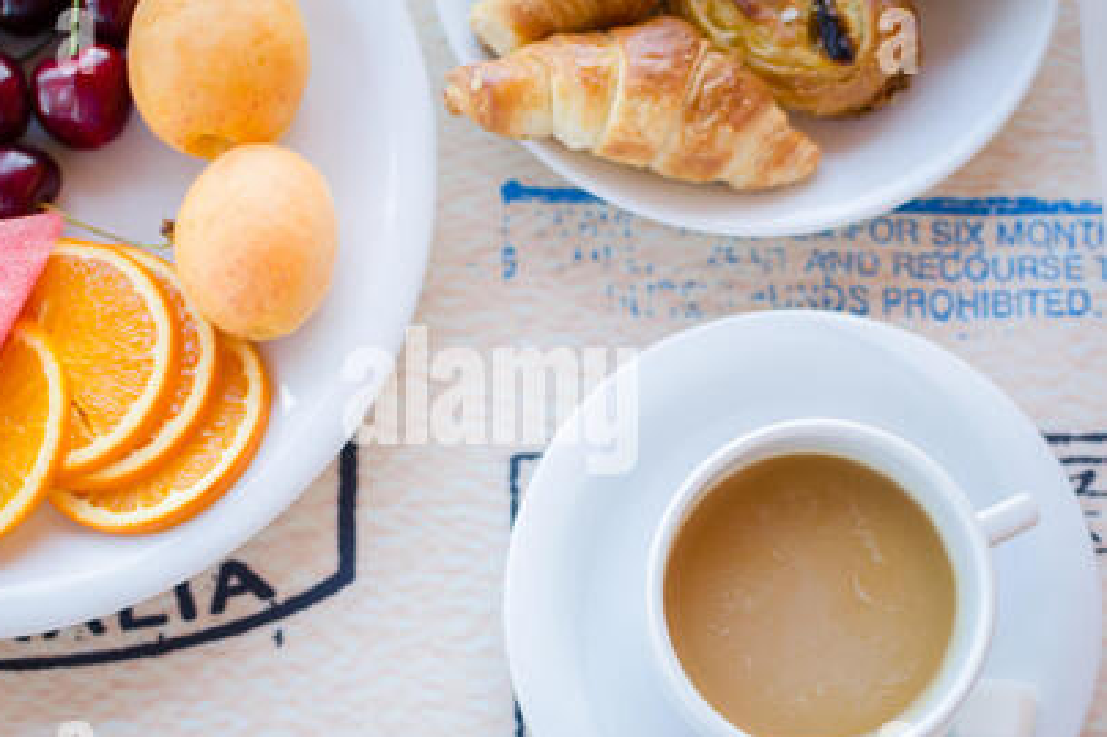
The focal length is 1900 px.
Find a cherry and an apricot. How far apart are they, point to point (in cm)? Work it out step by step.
Cherry: pixel (83, 97), depth ≈ 50.7 cm
Apricot: pixel (258, 242), depth ≈ 47.9 cm
Gap across the image ≈ 6.5 cm
Depth gap = 50.7 - 47.9 = 2.8 cm
Straight-line distance = sqrt(gap across the image^2 + depth gap^2) = sqrt(6.5^2 + 2.8^2) = 7.1 cm
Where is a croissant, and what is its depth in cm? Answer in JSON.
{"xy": [639, 105], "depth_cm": 49.8}
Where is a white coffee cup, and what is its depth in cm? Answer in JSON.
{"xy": [963, 557], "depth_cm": 46.1}
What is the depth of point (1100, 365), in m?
0.54
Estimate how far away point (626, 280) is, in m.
0.54
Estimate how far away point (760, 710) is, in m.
0.47
